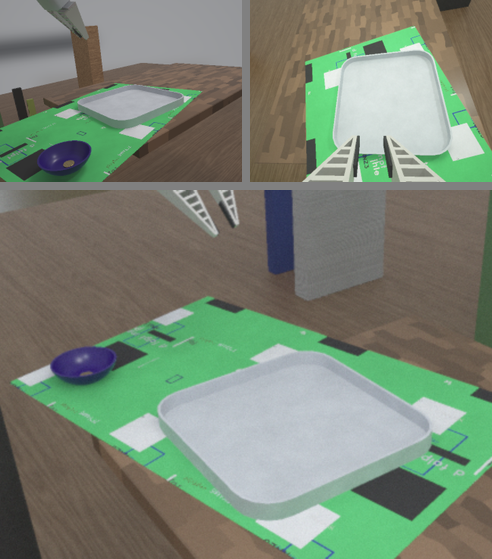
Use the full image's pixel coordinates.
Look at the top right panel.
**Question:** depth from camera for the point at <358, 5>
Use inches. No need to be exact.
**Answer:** 22 in.

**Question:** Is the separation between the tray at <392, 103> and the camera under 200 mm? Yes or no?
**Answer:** No.

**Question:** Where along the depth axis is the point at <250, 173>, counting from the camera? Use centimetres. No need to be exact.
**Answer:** 117 cm.

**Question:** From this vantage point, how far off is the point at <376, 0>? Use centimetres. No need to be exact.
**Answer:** 56 cm.

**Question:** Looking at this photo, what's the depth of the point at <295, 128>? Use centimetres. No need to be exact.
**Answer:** 38 cm.

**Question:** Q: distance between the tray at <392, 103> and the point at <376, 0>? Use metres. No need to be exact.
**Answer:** 0.44 m.

